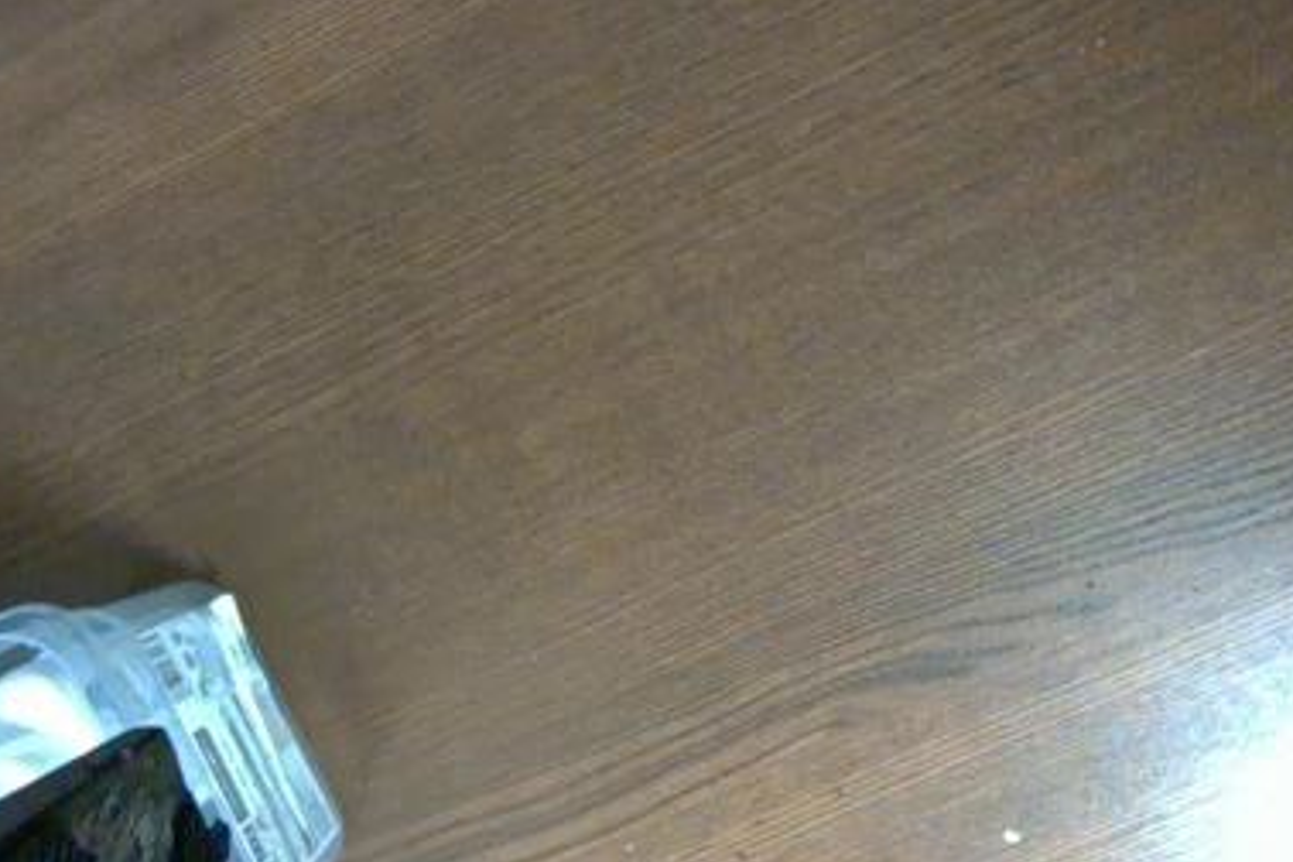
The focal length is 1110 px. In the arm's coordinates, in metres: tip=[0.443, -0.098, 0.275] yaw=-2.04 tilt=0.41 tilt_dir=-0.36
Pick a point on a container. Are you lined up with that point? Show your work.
Container: at (155, 658)
Going straight down, the gripper lands at: (761, 474)
Gap right in the picture ≈ -0.178 m
Gap up in the picture ≈ -0.052 m
Picture right, in the arm's axes = (cos(yaw), sin(yaw)) = (cos(-2.04), sin(-2.04)) = (-0.452, -0.892)
Picture up, in the arm's axes = (-sin(yaw), cos(yaw)) = (0.892, -0.452)
Move = gap right · picture right + gap up · picture up = -0.178 · (-0.452, -0.892) + (-0.052) · (0.892, -0.452) = (0.034, 0.182) m
Goal = tip + move = (0.443, -0.098) + (0.034, 0.182) = (0.477, 0.084) m
Distance to move = √(0.034² + 0.182²) = 0.185 m
Lined up (within 0.02 m)? 0.185 ≥ 0.02, so no
